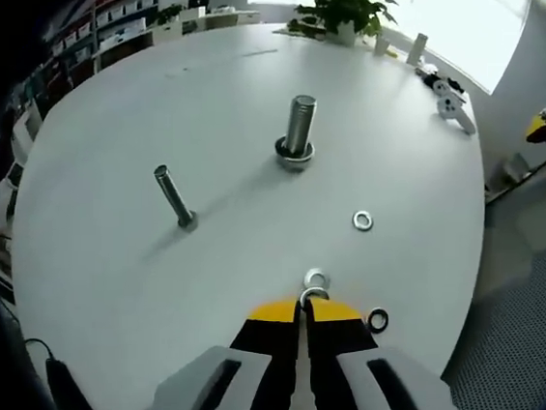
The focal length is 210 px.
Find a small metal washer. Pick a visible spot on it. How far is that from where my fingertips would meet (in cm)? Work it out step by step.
Where the fingertips would meet: pixel (295, 287), depth ~ 12.4 cm
Small metal washer: pixel (309, 278), depth ~ 13.9 cm
Ahead = object depth - fingertip depth = 13.9 - 12.4 = 1.5 cm
Right of the fingertips ~ 1.0 cm
Down from the fingertips ~ -0.2 cm
Total distance = sqrt(ahead**2 + right**2 + down**2) = sqrt(1.5**2 + 1.0**2 + (-0.2)**2) = 1.8 cm
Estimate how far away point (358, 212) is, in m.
0.177
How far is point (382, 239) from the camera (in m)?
0.167
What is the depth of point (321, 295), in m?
0.131
